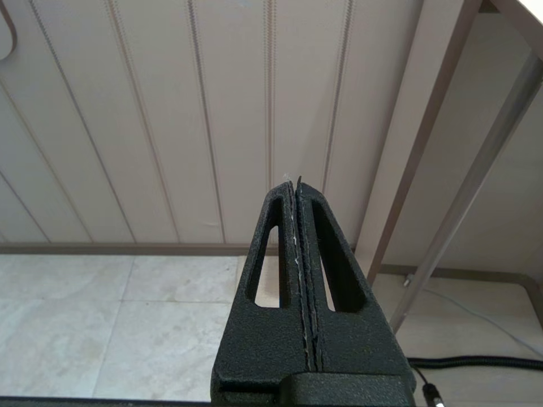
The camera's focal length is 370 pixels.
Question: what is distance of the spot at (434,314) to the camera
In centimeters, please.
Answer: The camera is 94.4 cm from the spot at (434,314).

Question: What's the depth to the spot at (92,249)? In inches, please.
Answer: About 41.2 in.

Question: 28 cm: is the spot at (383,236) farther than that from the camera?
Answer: yep

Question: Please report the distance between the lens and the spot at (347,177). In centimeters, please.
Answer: Close to 85.3 cm.

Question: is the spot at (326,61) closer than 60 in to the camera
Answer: yep

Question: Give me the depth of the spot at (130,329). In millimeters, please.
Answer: I'd estimate 902 mm.

